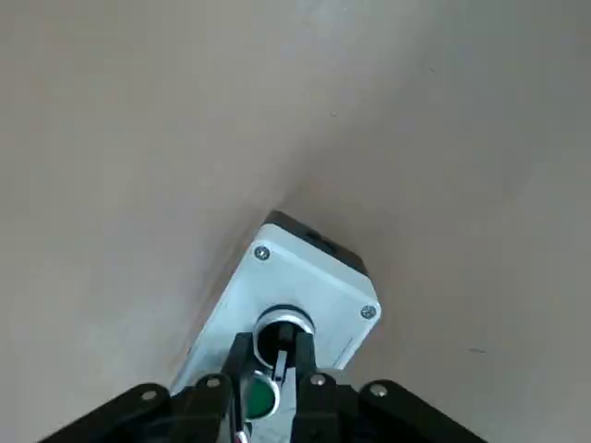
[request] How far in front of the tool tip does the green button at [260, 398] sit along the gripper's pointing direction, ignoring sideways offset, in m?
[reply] Counting only the direction the gripper points, the green button at [260, 398] is ahead of the jaw tips by 0.005 m.
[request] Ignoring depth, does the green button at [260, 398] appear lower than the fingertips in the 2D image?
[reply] Yes.
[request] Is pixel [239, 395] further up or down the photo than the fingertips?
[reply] In the photo, pixel [239, 395] appears further down.
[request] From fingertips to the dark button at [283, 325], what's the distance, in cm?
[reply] Distance from the claw tips to the dark button at [283, 325] is estimated at 1.0 cm.
